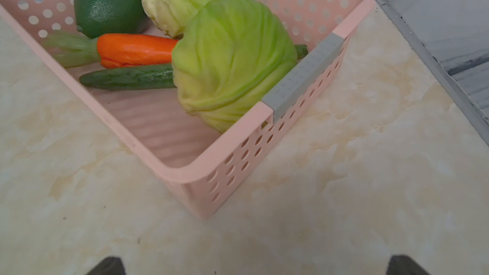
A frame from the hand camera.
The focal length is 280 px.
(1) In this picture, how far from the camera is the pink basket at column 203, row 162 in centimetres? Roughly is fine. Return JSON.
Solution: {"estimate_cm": 13}
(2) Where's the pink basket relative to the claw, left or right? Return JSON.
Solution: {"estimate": "left"}
